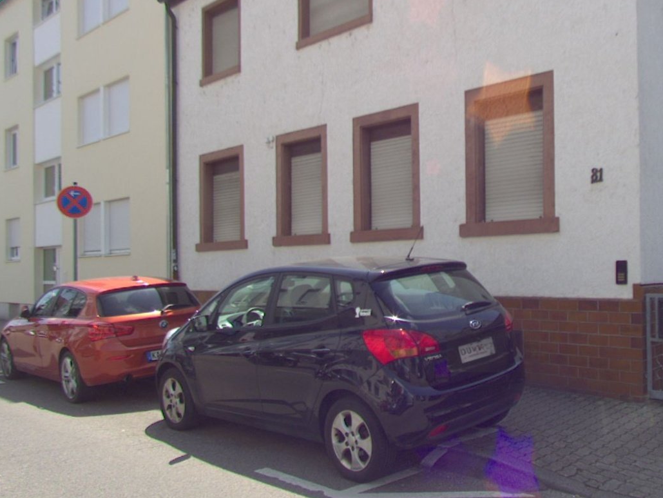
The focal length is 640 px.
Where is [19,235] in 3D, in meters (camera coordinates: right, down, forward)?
(-9.18, -0.37, 21.01)

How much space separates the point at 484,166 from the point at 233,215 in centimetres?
583

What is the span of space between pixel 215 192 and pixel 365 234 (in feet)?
14.9

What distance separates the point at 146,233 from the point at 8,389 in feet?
19.3

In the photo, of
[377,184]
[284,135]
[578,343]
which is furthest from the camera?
[284,135]

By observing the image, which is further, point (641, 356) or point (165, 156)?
point (165, 156)

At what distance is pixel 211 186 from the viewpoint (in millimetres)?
13062

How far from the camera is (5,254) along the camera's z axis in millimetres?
22009

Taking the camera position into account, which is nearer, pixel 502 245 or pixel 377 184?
pixel 502 245

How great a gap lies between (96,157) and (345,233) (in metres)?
9.44

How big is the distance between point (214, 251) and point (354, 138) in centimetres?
417

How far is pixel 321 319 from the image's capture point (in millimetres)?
5851

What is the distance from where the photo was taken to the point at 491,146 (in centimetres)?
807

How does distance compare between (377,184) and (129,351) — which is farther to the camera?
(377,184)

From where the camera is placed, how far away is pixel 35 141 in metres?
20.3

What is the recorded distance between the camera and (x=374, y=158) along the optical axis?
966cm

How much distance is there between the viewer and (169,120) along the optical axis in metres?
14.3

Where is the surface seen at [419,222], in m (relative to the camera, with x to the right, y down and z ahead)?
(1.22, -0.36, 8.78)

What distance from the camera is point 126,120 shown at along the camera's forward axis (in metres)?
16.1

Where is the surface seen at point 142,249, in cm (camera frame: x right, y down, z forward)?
(-410, 2, 1510)

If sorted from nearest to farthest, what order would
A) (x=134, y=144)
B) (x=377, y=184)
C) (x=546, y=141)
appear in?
(x=546, y=141), (x=377, y=184), (x=134, y=144)

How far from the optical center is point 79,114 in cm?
1796

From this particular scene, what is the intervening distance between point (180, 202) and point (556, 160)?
8541mm
